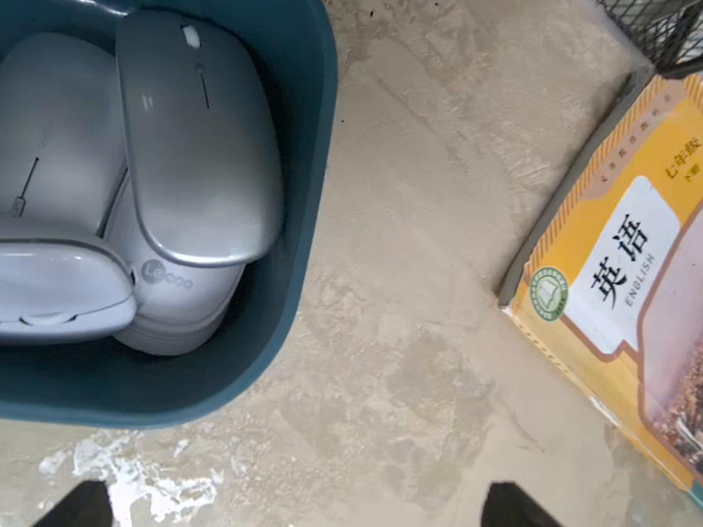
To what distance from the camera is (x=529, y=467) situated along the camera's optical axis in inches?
10.62

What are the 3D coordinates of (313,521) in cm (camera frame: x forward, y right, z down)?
(21.5, -2.1, 12.4)

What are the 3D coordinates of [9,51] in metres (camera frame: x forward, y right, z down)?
(0.162, -0.145, -0.084)

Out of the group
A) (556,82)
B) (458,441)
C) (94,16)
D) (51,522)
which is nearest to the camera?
(51,522)

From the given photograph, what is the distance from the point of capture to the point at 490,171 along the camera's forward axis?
0.836ft

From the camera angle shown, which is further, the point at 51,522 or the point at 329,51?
the point at 329,51

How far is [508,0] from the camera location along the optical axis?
0.26 m

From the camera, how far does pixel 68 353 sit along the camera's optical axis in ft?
0.49

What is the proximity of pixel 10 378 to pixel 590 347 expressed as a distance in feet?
0.95

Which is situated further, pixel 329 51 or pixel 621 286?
pixel 621 286

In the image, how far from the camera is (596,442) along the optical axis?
0.29 meters

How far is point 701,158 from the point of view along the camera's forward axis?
0.29 m

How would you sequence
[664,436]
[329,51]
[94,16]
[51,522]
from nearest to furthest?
[51,522] < [329,51] < [94,16] < [664,436]

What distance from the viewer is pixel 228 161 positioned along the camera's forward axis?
0.485 ft

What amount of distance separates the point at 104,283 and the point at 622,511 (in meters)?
0.34

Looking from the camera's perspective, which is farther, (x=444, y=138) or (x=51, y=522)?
(x=444, y=138)

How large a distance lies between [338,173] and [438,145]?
62mm

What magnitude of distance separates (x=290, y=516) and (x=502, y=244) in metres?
0.18

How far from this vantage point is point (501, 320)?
0.854ft

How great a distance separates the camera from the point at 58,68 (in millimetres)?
150

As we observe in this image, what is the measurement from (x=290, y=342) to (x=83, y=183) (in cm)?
11.4

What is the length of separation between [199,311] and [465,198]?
15.9 cm

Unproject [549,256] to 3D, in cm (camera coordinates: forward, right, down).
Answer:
(25.8, 11.1, -0.4)
